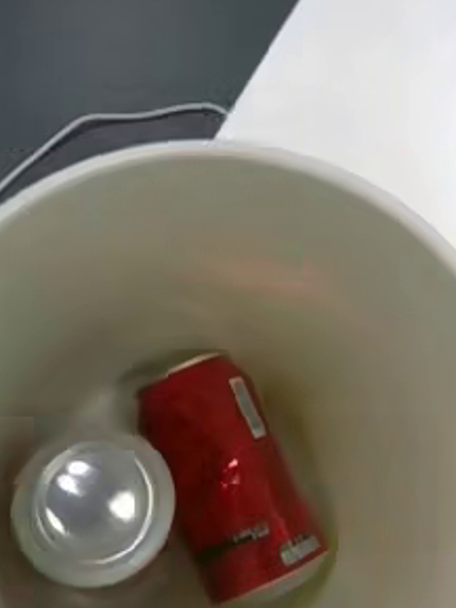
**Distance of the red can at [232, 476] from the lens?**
14.8 in.

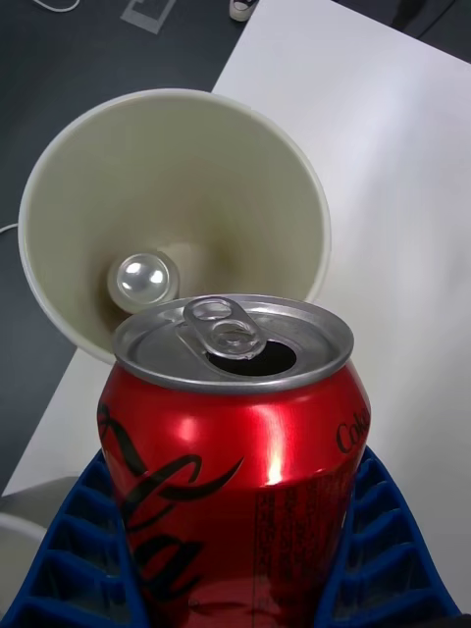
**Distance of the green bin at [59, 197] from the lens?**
11.3 in.

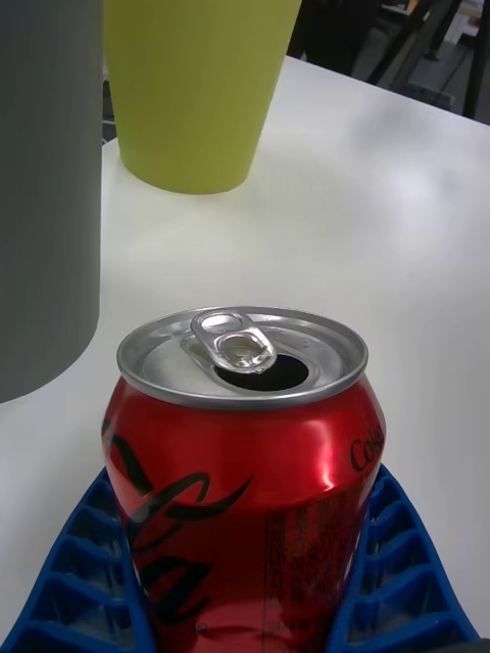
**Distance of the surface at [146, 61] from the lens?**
13.5 in.

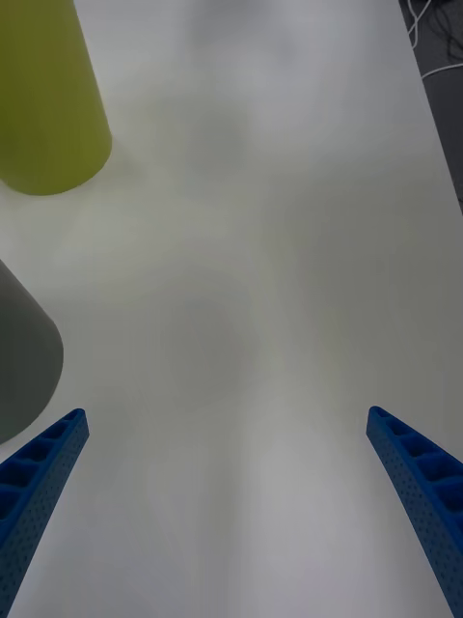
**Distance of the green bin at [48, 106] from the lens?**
15.2 in.

